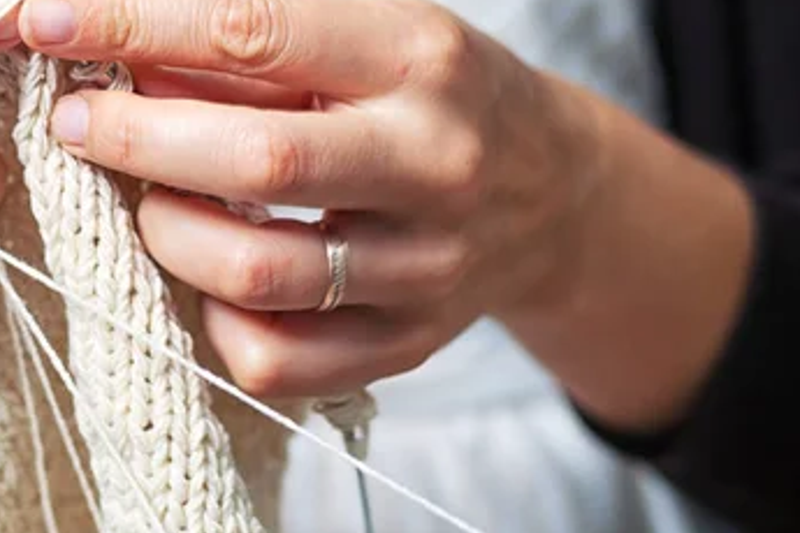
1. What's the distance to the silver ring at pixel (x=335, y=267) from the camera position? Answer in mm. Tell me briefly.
Close to 370 mm.
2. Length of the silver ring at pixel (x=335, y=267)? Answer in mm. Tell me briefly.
Somewhere around 18 mm.
